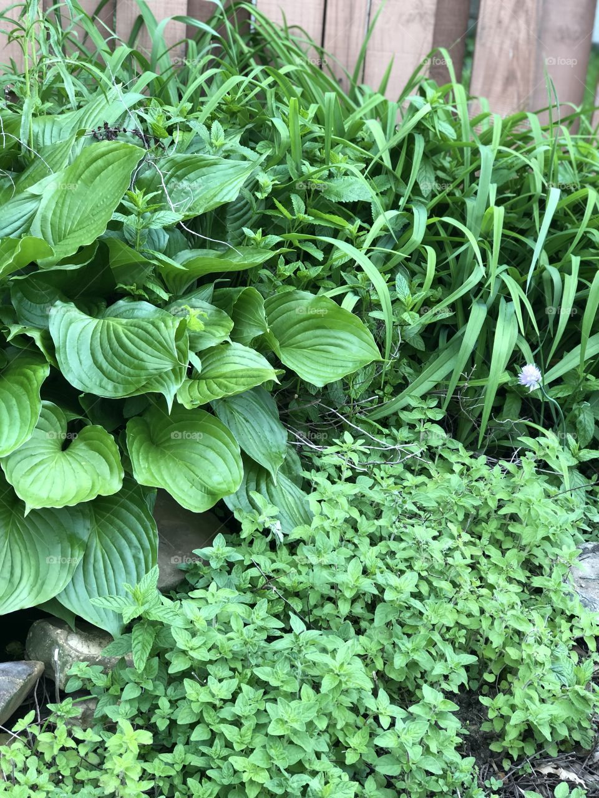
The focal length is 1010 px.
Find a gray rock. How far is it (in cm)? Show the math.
Position in the image: (180, 538)
Edges: (167, 592), (185, 509)
Size in the image = sqrt((185 - 167)^2 + (592 - 509)^2) = 85 px
True size: about 12.7 cm
Depth = focal length * true size / size in the image = 1010 * 12.7 / 85 = 150.9 cm
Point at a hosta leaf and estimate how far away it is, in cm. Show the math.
Position in the image: (113, 555)
Edges: (88, 620), (137, 486)
Size in the image = sqrt((137 - 88)^2 + (620 - 486)^2) = 143 px
True size: about 19.5 cm
Depth = focal length * true size / size in the image = 1010 * 19.5 / 143 = 137.7 cm
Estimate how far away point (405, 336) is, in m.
1.670
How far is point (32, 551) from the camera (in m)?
1.343
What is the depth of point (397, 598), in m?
1.261
